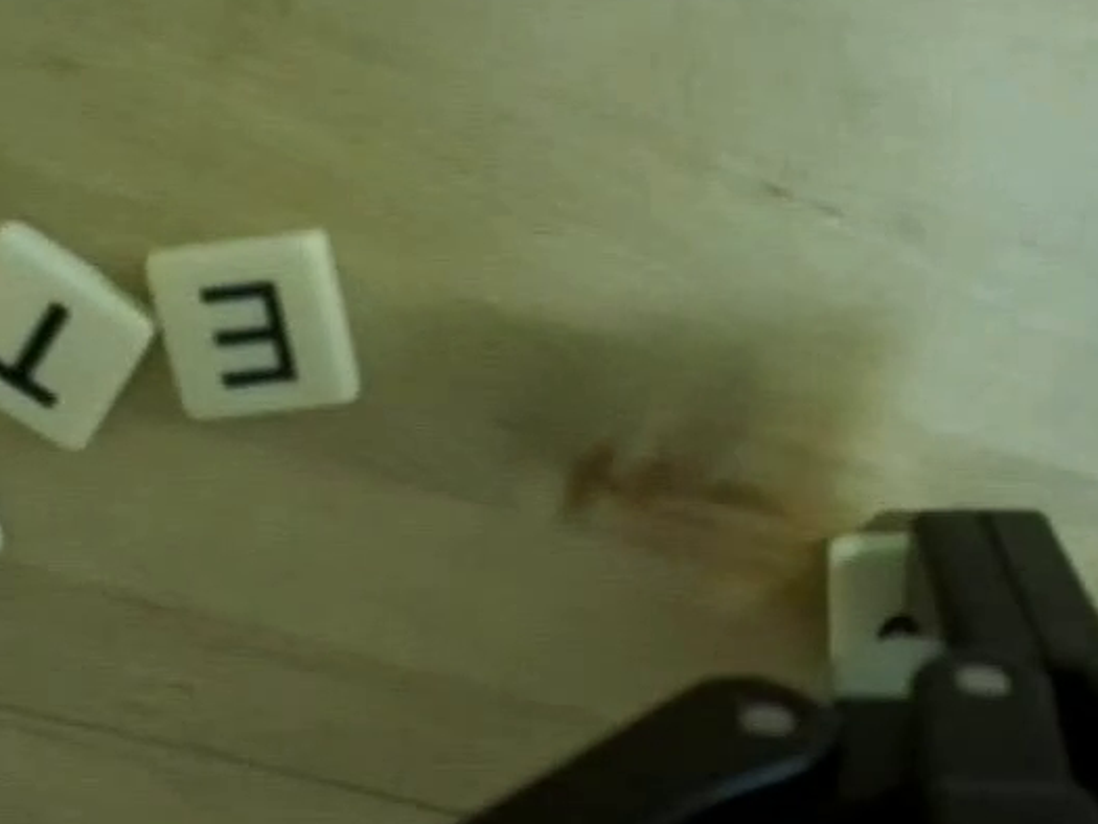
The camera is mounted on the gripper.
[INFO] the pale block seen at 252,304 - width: 20 mm.
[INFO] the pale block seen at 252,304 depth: 162 mm.
